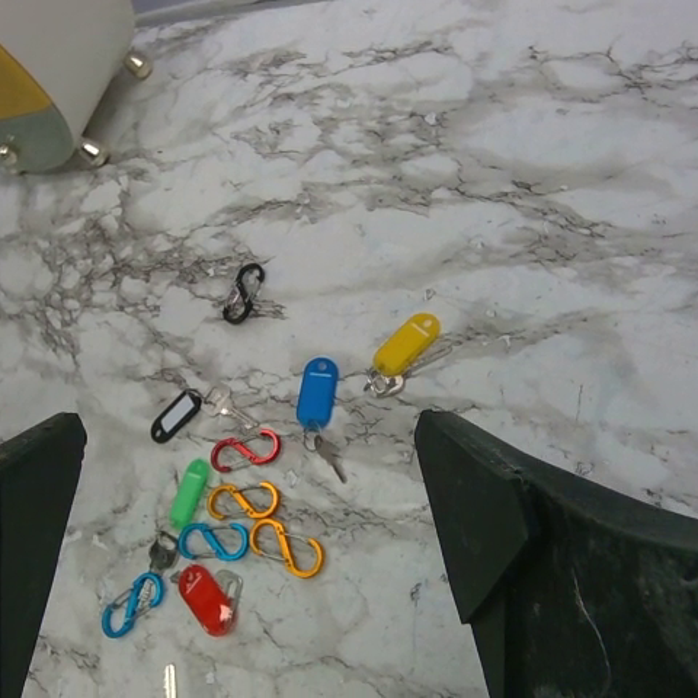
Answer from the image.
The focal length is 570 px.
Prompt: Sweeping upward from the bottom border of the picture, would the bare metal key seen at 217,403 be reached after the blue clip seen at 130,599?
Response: Yes.

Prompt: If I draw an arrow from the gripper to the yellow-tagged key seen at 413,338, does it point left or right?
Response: Right.

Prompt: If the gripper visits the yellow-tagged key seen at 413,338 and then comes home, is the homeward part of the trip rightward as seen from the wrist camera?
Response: No.

